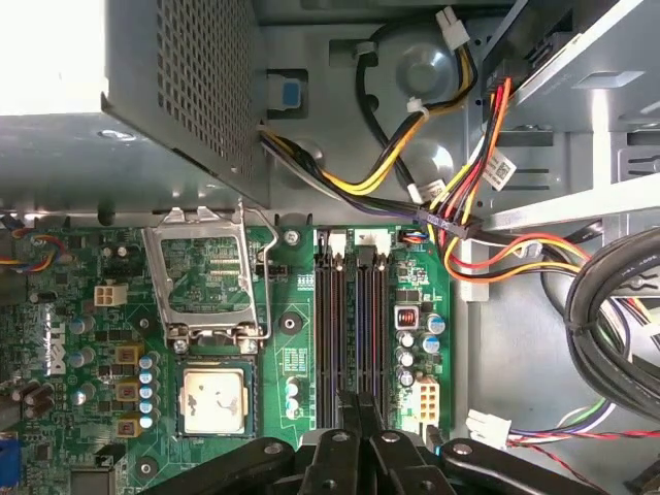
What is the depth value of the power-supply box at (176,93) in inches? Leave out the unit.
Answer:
3.7
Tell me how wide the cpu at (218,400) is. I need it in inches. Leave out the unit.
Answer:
1.3
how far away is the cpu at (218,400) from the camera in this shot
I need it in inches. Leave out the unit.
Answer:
7.9
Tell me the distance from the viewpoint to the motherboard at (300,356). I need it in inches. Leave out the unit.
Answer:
8.1
